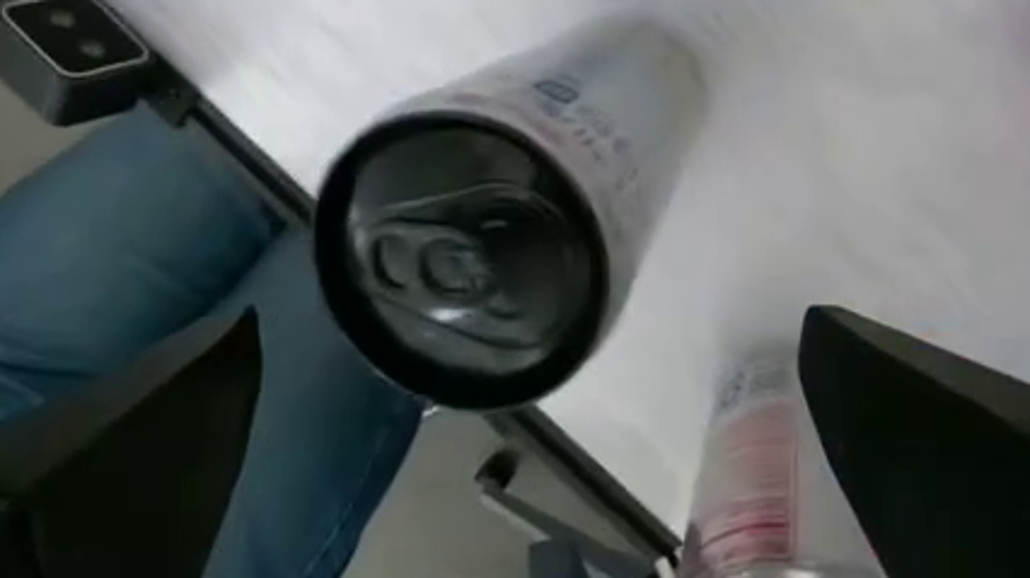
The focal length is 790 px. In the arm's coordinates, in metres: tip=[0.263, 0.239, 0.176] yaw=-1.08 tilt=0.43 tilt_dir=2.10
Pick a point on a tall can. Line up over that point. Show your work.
Tall can: pixel (496, 194)
Where the gripper would land: (586, 285)
Gap right in the picture ≈ -0.016 m
Gap up in the picture ≈ 0.013 m
Picture right, in the arm's axes = (cos(yaw), sin(yaw)) = (cos(-1.08), sin(-1.08)) = (0.471, -0.882)
Picture up, in the arm's axes = (-sin(yaw), cos(yaw)) = (0.882, 0.471)
Move = gap right · picture right + gap up · picture up = -0.016 · (0.471, -0.882) + 0.013 · (0.882, 0.471) = (0.004, 0.020) m
Target = tip + move = (0.263, 0.239) + (0.004, 0.020) = (0.267, 0.259) m
Distance to move = √(0.004² + 0.020²) = 0.02040 m
Already lined up (within 0.02 m)? 0.02040 ≥ 0.02, so no
